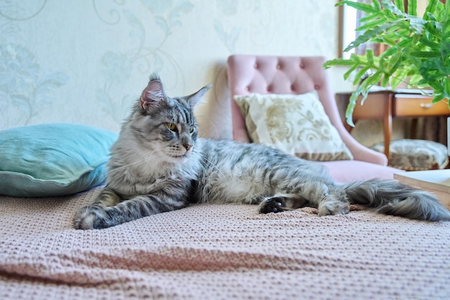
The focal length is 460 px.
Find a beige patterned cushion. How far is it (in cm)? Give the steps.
Location: (293, 126)
Edges: (234, 100), (352, 156)
Apparent size = √((352 - 234)² + (156 - 100)²) = 131 px
Real size ≈ 49.7 cm
Depth = focal length · real size / apparent size = 460 · 49.7 / 131 = 174.5 cm
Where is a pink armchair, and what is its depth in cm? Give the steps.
Location: (301, 83)
Edges: (233, 55), (392, 177)
Apparent size = √((392 - 233)² + (177 - 55)²) = 200 px
Real size ≈ 85.3 cm
Depth = focal length · real size / apparent size = 460 · 85.3 / 200 = 196.2 cm
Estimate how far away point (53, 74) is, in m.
1.69
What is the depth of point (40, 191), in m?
1.18
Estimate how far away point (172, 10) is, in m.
1.84
